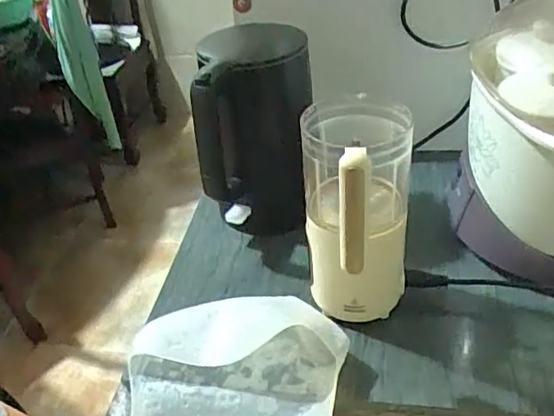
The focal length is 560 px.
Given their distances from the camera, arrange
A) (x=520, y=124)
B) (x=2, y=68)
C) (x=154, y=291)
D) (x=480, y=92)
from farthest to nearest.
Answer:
(x=2, y=68), (x=154, y=291), (x=480, y=92), (x=520, y=124)

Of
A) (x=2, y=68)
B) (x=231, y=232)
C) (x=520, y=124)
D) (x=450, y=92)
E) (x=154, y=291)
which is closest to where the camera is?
(x=520, y=124)

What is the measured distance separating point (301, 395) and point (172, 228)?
1712 millimetres

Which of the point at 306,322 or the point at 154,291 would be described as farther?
the point at 154,291

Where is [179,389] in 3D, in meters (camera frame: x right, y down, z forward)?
(-0.103, 0.191, 0.593)

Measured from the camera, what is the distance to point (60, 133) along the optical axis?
8.282 feet

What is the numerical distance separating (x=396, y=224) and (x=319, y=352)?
0.167m

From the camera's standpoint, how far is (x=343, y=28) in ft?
2.871

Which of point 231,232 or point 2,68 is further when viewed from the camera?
point 2,68

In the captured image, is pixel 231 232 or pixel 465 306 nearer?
pixel 465 306

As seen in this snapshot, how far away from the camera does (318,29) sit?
887 millimetres

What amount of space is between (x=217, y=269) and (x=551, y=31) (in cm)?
50.4

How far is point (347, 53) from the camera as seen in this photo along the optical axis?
941 millimetres

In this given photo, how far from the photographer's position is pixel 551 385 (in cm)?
54.9

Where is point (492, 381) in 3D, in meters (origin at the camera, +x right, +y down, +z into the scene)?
(0.219, 0.176, 0.574)

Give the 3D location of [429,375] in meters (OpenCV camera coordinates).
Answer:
(0.157, 0.173, 0.581)

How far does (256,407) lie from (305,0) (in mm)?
575

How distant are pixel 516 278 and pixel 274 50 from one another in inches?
16.06

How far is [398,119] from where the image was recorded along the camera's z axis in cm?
57.1

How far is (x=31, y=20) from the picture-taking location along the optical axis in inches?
79.07

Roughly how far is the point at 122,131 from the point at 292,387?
187.4 cm

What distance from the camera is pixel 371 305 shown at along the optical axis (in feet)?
2.013

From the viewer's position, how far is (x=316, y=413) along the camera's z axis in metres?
0.553
